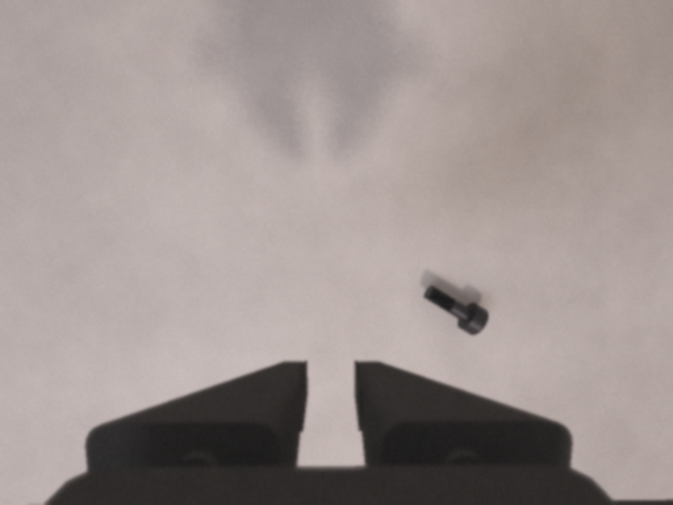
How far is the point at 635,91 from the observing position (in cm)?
19.1

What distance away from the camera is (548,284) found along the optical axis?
199mm

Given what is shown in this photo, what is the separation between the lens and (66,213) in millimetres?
187

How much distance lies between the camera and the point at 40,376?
19.4 centimetres

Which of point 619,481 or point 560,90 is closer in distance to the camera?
point 560,90

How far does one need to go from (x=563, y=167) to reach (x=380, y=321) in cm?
12.3

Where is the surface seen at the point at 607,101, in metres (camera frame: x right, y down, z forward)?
(0.137, -0.076, 0.191)

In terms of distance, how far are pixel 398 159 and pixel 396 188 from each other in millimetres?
14

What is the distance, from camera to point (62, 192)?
0.186m

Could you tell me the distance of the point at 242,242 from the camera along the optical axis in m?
0.191

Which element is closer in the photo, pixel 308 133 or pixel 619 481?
pixel 308 133

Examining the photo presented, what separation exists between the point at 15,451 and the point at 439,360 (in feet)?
0.749

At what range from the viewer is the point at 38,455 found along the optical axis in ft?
0.652

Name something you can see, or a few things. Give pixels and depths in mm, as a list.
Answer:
- bolt (465, 316): 188 mm

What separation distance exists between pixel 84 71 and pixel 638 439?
1.138ft

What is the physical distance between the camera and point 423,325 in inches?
7.84

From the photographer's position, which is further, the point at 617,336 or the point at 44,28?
the point at 617,336

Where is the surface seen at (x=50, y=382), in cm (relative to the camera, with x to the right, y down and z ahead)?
(-14.8, 6.7, 19.5)
